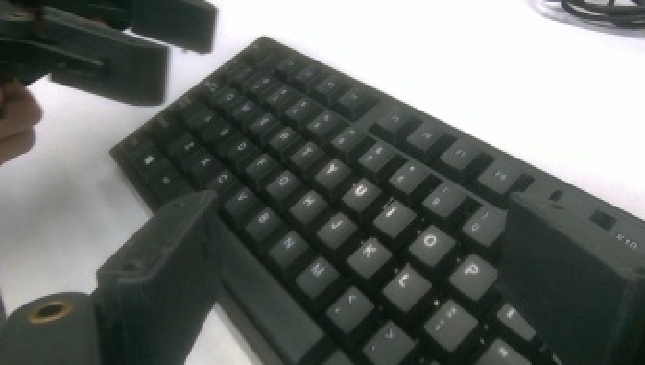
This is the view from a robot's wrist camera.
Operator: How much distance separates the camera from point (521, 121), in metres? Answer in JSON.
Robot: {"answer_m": 0.209}
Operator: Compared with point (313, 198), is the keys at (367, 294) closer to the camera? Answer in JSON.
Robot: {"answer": true}
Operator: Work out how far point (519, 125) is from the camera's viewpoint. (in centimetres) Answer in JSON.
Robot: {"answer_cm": 20.8}
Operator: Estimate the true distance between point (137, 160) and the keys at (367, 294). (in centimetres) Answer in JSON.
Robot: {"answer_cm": 15.8}
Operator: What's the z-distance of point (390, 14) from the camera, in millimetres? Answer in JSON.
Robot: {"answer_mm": 300}
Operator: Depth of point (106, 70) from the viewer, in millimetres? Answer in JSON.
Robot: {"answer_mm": 142}
